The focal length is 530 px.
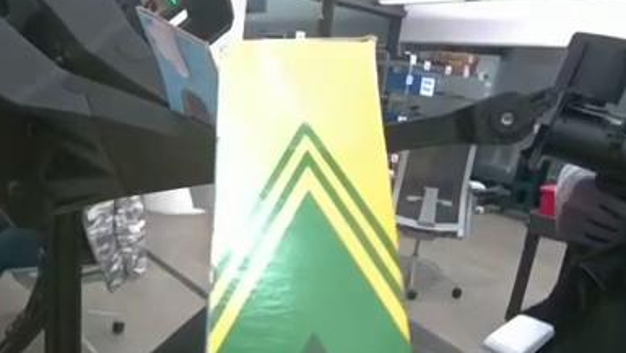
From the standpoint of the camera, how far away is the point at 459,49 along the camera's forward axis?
5704mm

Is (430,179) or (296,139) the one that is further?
(430,179)

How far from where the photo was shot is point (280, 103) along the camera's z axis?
92mm

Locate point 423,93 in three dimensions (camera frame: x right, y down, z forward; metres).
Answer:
(1.124, -0.848, 5.766)

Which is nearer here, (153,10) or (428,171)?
(153,10)

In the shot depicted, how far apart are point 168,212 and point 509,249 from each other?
3.174 meters

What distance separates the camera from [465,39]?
5.630 metres

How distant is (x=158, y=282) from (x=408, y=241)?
2046mm

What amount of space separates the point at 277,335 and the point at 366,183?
0.093 ft

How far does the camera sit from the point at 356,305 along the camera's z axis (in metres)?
0.074

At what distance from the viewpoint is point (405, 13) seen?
576.9cm

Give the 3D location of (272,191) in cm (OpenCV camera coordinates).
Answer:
(-0.7, 0.2, 8.3)

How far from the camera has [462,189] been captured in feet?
11.816

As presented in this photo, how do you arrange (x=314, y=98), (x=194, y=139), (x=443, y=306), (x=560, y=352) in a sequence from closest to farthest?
(x=314, y=98)
(x=194, y=139)
(x=560, y=352)
(x=443, y=306)

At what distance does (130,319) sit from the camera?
9.128ft

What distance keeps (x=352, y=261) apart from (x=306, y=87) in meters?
0.033

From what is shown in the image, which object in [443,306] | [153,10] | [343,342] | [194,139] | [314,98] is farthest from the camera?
[443,306]

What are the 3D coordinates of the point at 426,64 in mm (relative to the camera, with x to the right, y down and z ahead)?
(1147, -1142, 5745)

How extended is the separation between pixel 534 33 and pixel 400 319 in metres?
5.891

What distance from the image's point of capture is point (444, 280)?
3869 mm

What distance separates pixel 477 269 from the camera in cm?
435.2

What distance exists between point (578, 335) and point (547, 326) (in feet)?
0.266

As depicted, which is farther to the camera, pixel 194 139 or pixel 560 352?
pixel 560 352
